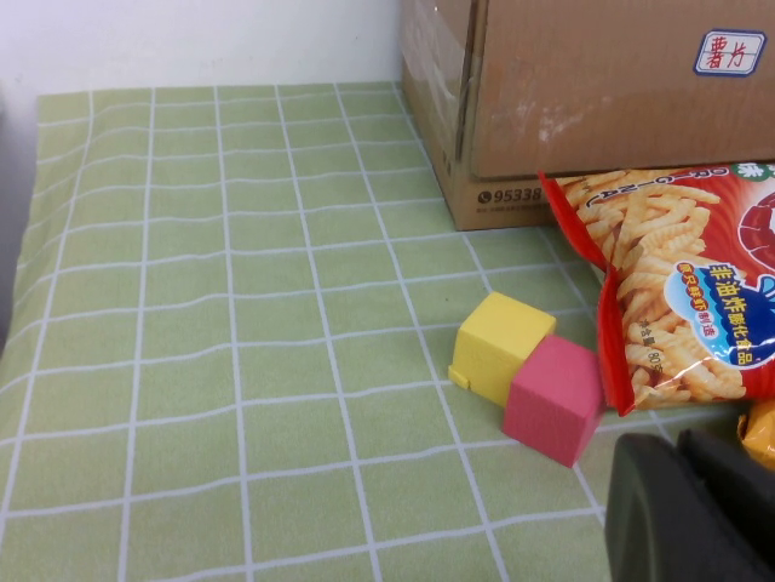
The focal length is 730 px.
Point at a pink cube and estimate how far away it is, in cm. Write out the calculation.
Location: (555, 405)
Edges: (532, 446), (584, 348)
Span in the image = √((584 - 532)² + (446 - 348)²) = 111 px
Real span ≈ 5.2 cm
Distance = focal length × real span / span in the image = 730 × 5.2 / 111 = 34.2 cm
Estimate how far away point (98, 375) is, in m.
0.37
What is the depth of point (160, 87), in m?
0.61
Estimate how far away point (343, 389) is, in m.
0.37
